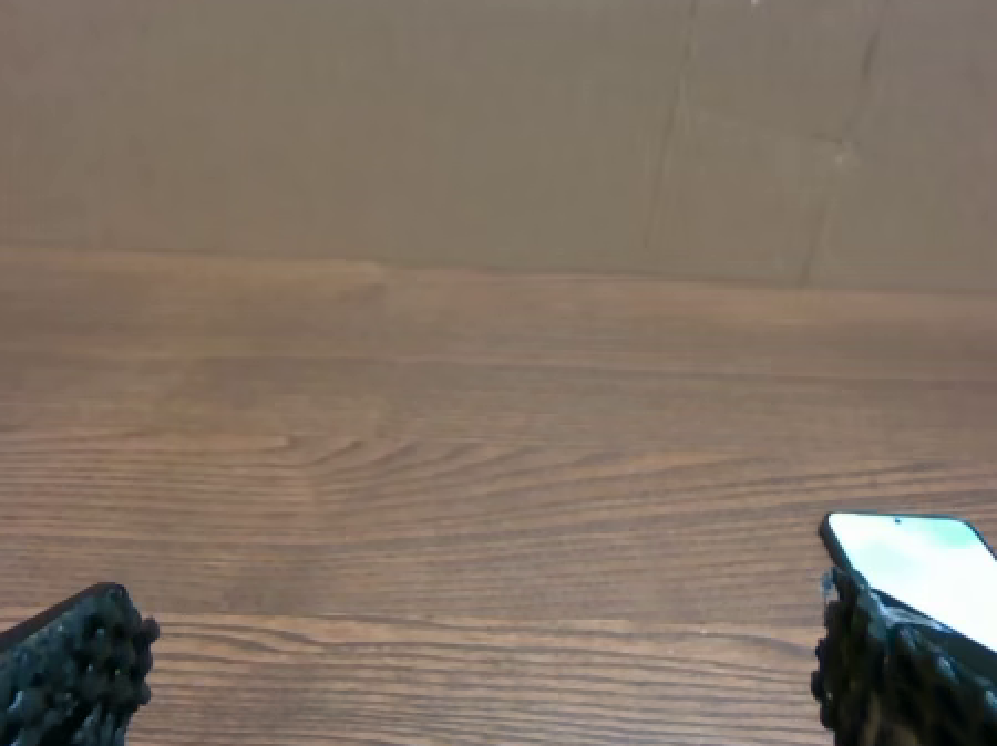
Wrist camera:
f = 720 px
The TCP must translate sideways to align with the phone near (922, 558), by 20.5 cm right.
Counting only the direction the gripper points, the phone near (922, 558) is ahead of the jaw tips by 19.2 cm.
